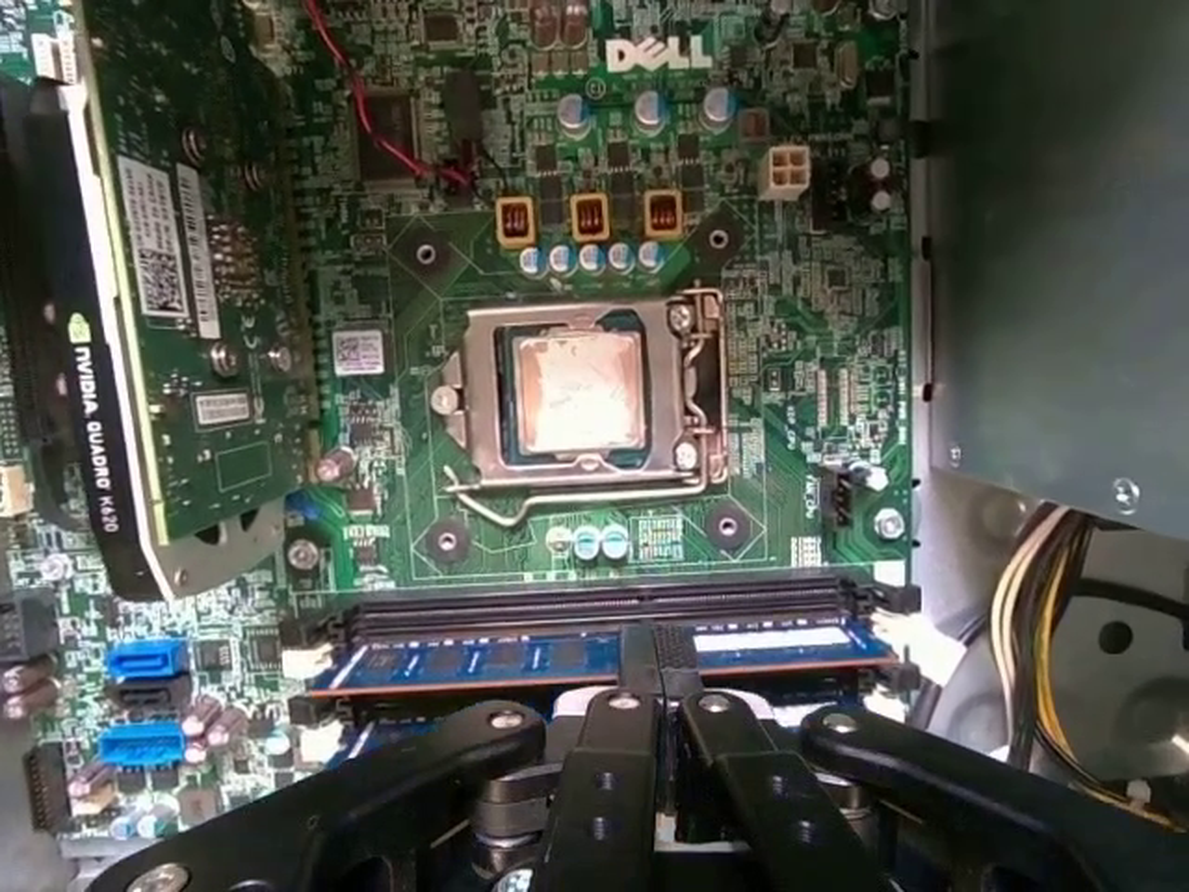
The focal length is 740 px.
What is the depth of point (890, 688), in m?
0.183
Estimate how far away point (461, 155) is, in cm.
18.4
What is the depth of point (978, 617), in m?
0.206
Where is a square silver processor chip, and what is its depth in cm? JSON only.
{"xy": [580, 380], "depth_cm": 18.8}
